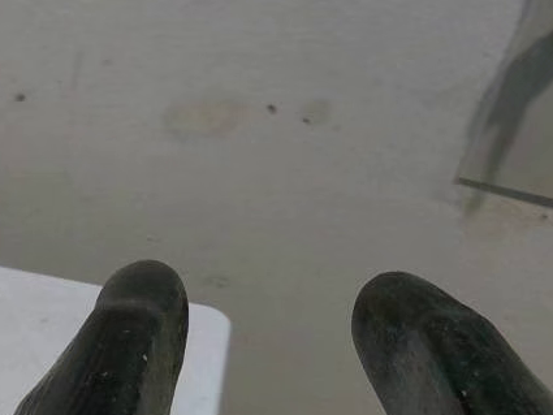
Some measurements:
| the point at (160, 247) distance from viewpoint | 53.1 cm |
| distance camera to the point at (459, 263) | 52.8 cm |
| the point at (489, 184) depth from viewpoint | 50.2 cm |
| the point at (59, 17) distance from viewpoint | 46.5 cm |
